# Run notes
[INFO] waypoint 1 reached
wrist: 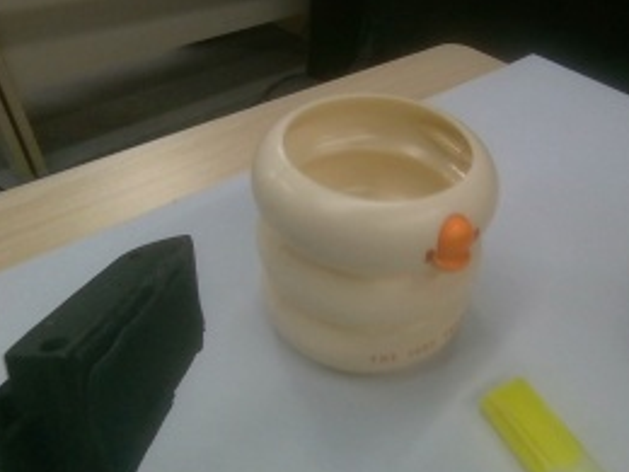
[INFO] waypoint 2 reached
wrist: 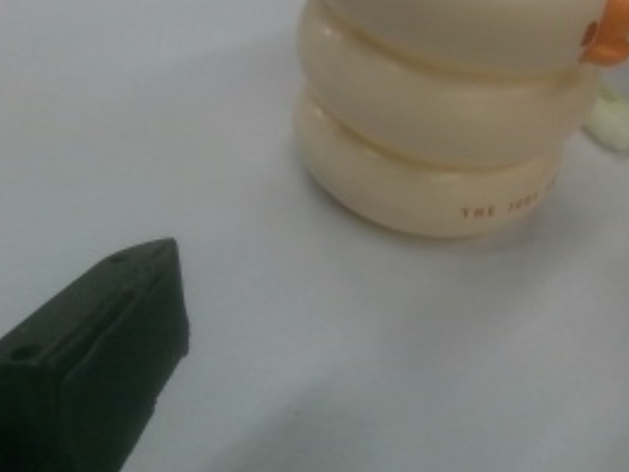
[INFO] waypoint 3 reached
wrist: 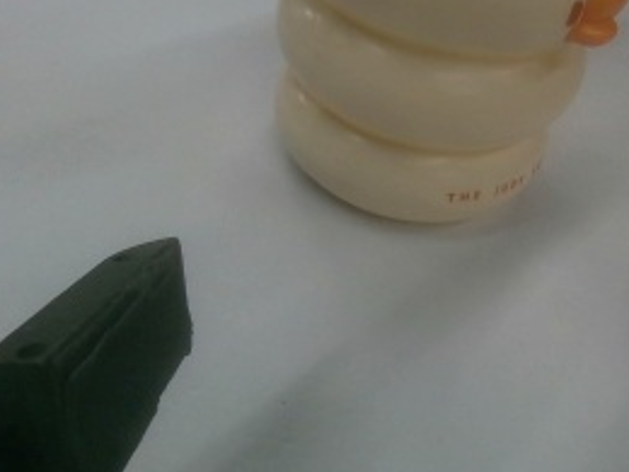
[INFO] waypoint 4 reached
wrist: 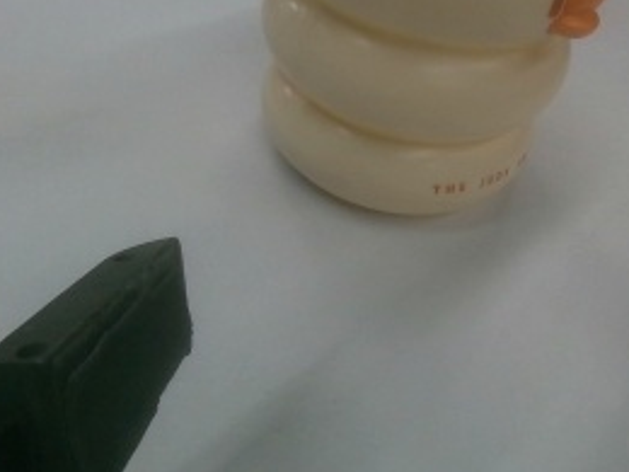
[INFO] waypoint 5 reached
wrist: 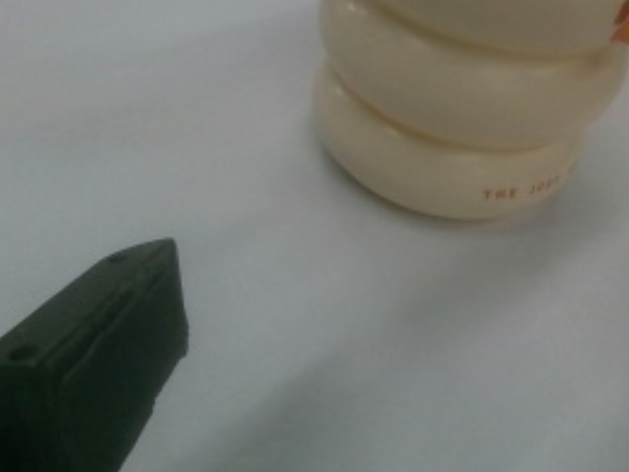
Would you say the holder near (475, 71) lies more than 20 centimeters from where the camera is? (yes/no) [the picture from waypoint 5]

No

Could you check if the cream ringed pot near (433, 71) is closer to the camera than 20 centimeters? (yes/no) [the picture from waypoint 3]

Yes

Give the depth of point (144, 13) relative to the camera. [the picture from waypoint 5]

25.6 centimeters

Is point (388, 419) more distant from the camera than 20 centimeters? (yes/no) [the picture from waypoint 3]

No

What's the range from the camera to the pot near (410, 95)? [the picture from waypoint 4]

14.3 centimeters

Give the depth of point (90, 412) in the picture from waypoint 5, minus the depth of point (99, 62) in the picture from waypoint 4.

-16.4 centimeters

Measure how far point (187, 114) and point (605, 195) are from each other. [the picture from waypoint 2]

18.0 centimeters

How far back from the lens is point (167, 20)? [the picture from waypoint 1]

145.6 centimeters

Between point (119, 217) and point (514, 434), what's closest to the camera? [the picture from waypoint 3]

Point (514, 434)

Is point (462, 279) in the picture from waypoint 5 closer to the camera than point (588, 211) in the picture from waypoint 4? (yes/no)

Yes

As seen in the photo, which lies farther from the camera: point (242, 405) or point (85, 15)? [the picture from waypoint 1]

Point (85, 15)

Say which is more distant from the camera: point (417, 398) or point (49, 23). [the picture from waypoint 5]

Point (49, 23)

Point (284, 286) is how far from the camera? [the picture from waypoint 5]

16.4 centimeters

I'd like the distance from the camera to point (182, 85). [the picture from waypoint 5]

22.2 centimeters

